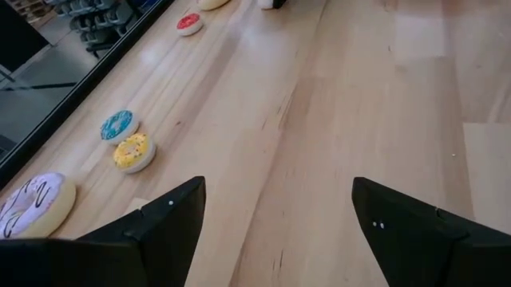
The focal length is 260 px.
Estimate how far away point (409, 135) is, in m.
0.193
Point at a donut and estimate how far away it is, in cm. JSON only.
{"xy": [136, 151], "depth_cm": 27.0}
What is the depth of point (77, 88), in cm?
44.4
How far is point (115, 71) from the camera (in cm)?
47.2
